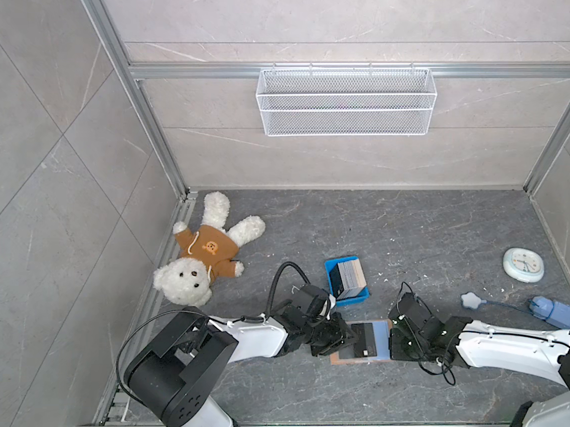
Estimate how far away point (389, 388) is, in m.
0.83
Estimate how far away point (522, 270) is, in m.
1.00
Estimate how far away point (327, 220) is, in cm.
114.9
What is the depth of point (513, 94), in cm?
100.8
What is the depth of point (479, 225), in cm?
114.4
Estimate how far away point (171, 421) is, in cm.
43.7
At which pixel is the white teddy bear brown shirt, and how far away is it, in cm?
(207, 250), 97.4 cm
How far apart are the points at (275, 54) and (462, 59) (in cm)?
47.6
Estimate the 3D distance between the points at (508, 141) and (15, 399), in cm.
131.4
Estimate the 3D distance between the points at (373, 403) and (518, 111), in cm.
87.6
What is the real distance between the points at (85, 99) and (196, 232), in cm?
39.3
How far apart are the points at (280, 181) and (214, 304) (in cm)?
47.7
